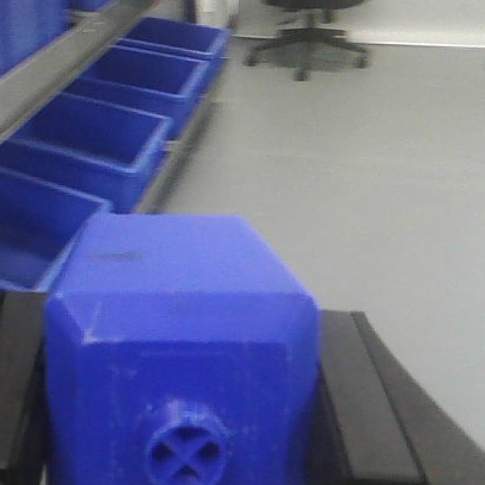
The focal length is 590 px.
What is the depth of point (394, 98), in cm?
273.5
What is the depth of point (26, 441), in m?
0.085
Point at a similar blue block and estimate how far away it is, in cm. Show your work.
Position in the image: (182, 331)
Edge pixels: (48, 371), (316, 371)
Size in the image = 316 − 48 = 268 px
Real size ≈ 4.2 cm
Distance from the camera = focal length × real size / size in the image = 590 × 4.2 / 268 = 9.2 cm
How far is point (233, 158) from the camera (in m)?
2.339
